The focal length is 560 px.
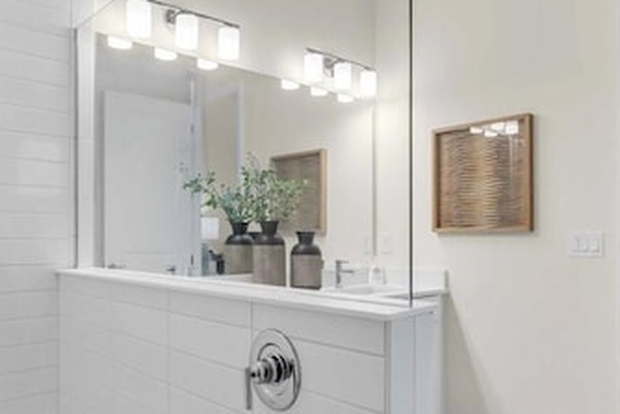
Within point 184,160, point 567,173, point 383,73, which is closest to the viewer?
point 383,73

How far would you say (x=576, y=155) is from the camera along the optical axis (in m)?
2.53

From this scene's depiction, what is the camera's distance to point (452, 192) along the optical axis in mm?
2932

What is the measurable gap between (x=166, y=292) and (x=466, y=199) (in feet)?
6.07

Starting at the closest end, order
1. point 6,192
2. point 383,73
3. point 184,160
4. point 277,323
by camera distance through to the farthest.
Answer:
point 277,323
point 383,73
point 184,160
point 6,192

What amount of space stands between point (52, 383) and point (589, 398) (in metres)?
2.24

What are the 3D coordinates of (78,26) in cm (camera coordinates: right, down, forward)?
(-89, -69, 227)

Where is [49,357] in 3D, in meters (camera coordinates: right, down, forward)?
(-0.97, 0.57, 2.12)

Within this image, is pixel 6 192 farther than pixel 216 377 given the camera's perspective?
Yes

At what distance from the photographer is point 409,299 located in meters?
1.03

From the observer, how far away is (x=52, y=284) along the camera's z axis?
214 cm

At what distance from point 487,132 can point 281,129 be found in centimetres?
165

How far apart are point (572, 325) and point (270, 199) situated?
1.75 metres

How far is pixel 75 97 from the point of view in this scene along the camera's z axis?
7.40 ft

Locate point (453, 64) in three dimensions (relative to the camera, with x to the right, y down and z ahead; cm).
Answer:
(74, -73, 293)

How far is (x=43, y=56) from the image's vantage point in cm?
220

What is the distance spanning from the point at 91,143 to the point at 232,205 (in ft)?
3.18

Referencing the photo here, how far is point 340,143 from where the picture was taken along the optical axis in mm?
1449

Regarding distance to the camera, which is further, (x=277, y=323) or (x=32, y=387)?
(x=32, y=387)

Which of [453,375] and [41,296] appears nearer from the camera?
[41,296]

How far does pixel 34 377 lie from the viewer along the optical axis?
2.09 metres

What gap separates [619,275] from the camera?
2325 millimetres

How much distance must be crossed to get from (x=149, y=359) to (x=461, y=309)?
1.86 m
